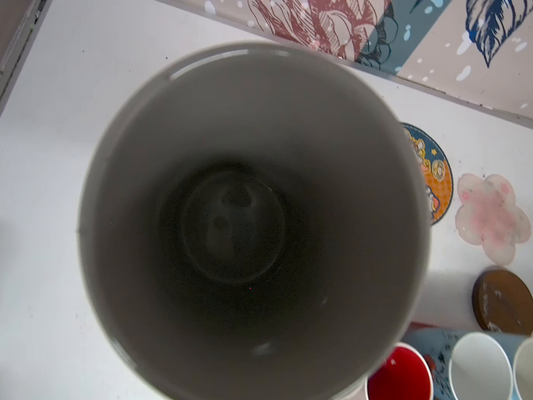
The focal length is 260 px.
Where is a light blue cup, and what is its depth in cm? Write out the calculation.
Location: (467, 359)
Endpoints: (434, 394), (510, 363)
Size in the image = √((510 - 434)² + (394 - 363)²) = 82 px
Real size ≈ 8.9 cm
Distance = focal length × real size / size in the image = 260 × 8.9 / 82 = 28.2 cm
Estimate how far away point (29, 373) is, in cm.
29.6
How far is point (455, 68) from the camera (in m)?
0.486
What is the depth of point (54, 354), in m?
0.304
